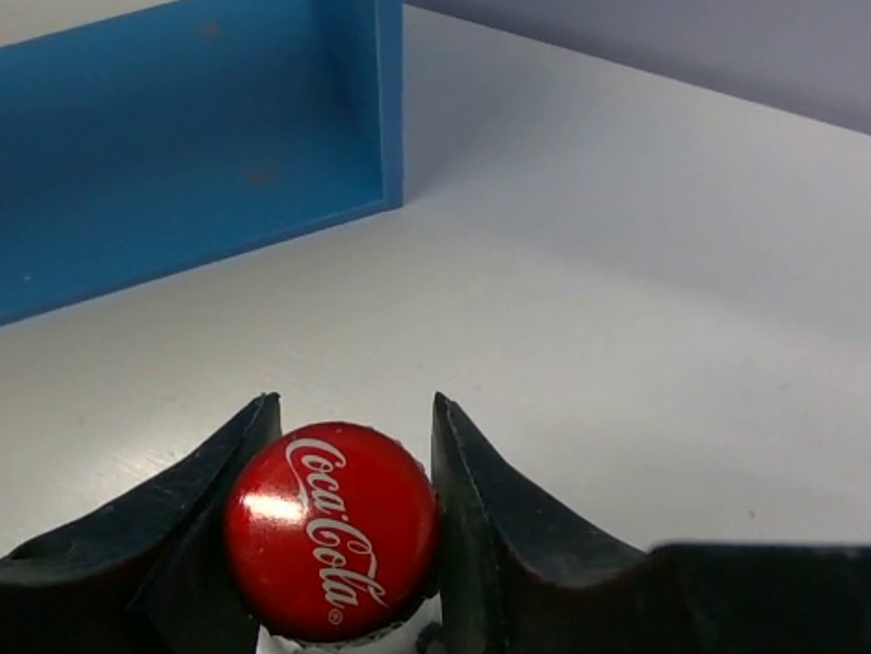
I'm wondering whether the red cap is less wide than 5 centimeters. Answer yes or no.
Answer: Yes.
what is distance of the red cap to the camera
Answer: Approx. 9.8 centimeters.
